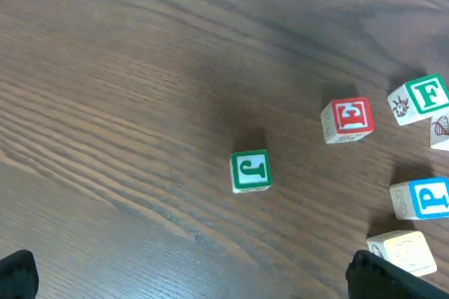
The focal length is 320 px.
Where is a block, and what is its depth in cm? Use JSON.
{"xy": [420, 97], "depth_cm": 26.0}
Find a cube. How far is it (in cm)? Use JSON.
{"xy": [422, 198], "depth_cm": 24.3}
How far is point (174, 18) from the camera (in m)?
0.331
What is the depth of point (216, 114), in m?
0.305
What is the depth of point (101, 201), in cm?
29.7
